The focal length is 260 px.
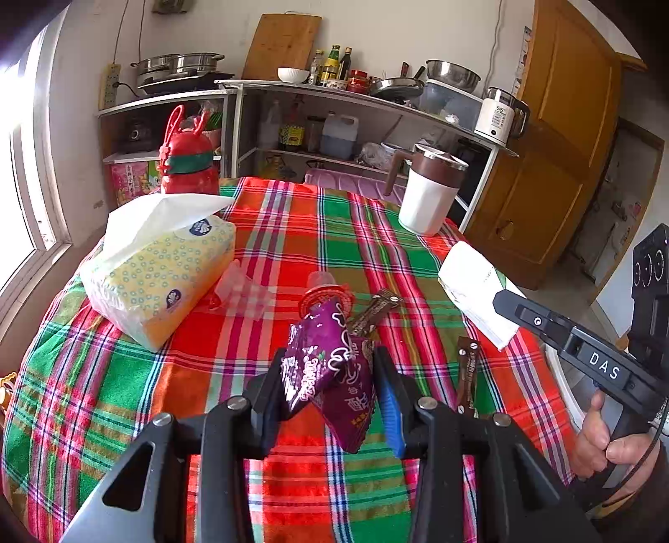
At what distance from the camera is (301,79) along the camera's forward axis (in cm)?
70.7

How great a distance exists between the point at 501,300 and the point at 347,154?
1138 mm

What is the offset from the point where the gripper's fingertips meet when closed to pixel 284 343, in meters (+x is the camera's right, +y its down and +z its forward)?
(-0.037, 0.011, 0.072)

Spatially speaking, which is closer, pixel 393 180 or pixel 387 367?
pixel 387 367

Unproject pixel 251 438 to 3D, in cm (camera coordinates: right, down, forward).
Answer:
(-2.4, 4.6, 6.5)

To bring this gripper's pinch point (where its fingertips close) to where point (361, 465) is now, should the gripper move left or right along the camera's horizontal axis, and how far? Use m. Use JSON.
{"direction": "right", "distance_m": 0.021}

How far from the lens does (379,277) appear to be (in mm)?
290

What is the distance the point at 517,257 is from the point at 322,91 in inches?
53.12

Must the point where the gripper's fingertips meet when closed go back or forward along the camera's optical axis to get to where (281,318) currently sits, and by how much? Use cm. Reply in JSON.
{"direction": "forward", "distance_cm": 9.1}

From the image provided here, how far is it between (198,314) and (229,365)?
5.9 cm

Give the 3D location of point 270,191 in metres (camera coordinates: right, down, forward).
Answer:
(-0.097, -0.155, 0.388)

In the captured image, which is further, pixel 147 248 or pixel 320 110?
pixel 320 110

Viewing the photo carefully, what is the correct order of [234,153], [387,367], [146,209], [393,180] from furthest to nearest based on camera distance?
[234,153]
[393,180]
[146,209]
[387,367]

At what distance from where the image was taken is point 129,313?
138mm

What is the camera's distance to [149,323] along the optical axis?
14.8 cm

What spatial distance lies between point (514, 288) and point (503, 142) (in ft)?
3.152

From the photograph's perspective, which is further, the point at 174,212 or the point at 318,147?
the point at 318,147

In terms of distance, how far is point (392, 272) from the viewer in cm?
30.5

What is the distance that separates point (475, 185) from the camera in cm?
100.0

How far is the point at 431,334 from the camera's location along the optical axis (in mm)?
239

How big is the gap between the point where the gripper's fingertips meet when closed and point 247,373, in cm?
8.1

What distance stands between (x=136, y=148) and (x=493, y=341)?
1.375m

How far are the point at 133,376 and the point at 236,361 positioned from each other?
8.8 cm

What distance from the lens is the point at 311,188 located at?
424mm

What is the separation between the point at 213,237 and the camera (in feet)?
0.686

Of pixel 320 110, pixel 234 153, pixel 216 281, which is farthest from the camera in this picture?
pixel 320 110

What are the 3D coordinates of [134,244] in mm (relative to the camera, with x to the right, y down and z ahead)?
(-157, -34, 160)
